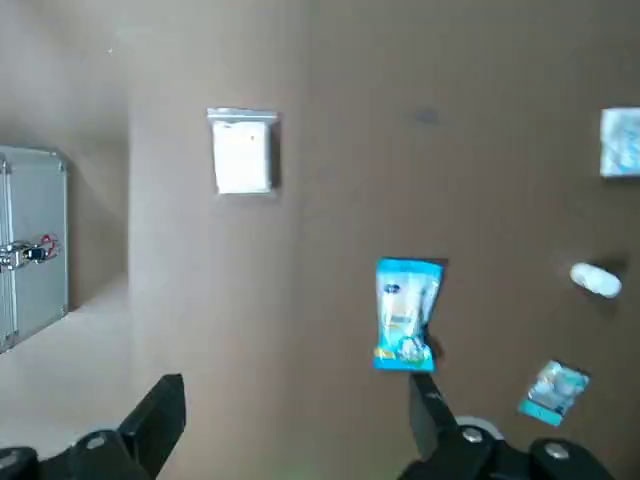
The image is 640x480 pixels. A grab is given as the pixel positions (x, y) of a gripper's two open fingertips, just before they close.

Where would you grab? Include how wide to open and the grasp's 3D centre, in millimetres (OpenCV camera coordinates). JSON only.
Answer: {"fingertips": [[585, 295], [605, 262]], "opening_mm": 52, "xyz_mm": [388, 53, 544]}

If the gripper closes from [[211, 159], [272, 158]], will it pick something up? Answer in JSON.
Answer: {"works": true}

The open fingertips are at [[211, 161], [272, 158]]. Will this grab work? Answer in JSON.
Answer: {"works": true}

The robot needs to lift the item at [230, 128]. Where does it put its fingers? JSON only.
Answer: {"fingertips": [[210, 158], [273, 156]]}

